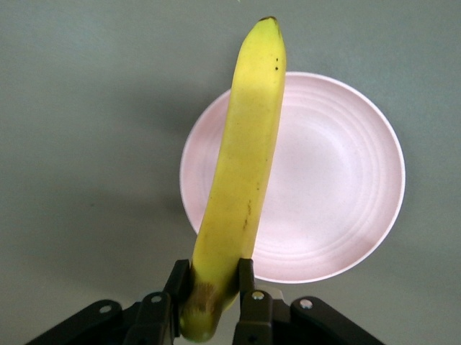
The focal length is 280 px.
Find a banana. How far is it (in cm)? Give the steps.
Pixel: (226, 237)
Edge pixels: (215, 174), (266, 186)
Size in the image = sqrt((266 - 215)**2 + (186 - 174)**2) = 52 px
Actual size ~ 2.8 cm
Distance = focal length * actual size / size in the image = 280 * 2.8 / 52 = 15.1 cm
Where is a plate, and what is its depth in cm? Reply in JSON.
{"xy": [333, 199], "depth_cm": 26.0}
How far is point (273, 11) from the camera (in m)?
0.238
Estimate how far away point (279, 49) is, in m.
0.153
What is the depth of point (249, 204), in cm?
14.5
